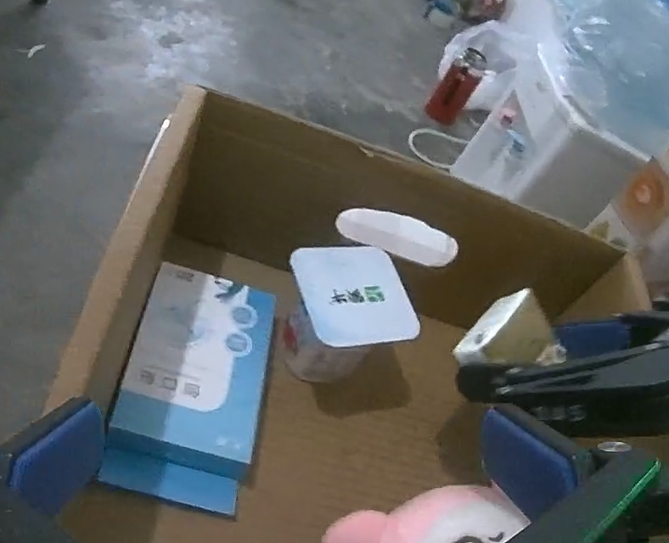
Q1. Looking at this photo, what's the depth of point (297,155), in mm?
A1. about 327 millimeters

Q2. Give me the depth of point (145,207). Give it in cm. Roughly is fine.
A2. about 24 centimeters

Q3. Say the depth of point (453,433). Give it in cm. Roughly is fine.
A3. about 37 centimeters

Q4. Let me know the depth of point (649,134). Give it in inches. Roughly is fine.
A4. about 36 inches

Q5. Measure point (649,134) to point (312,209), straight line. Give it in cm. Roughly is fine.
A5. about 78 centimeters

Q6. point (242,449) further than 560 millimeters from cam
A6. no

